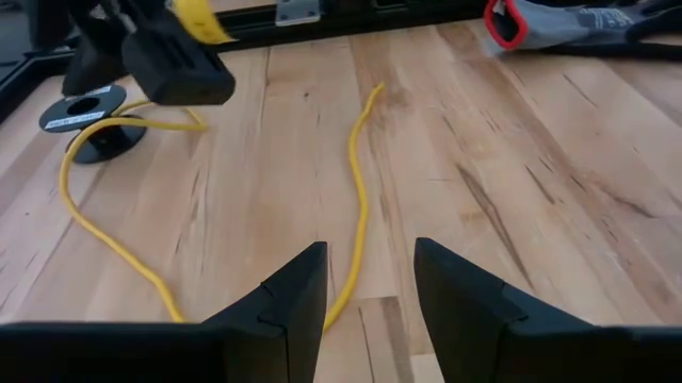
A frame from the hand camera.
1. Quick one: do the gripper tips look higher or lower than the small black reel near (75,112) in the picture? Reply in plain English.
The gripper tips are lower in the picture.
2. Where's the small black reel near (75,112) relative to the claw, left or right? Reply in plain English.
The side of the gripper that the small black reel near (75,112) is on is the left.
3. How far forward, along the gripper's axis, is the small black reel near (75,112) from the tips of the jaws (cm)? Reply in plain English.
To be level with the small black reel near (75,112), the gripper must still advance 18.8 centimeters.
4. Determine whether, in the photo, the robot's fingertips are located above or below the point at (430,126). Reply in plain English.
The robot's fingertips appear below the point at (430,126) in the photo.
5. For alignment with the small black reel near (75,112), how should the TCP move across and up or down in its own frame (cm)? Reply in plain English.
The sideways and vertical offset from the gripper's axis to the small black reel near (75,112) is 23.0 centimeters to the left and 2.4 centimeters up.
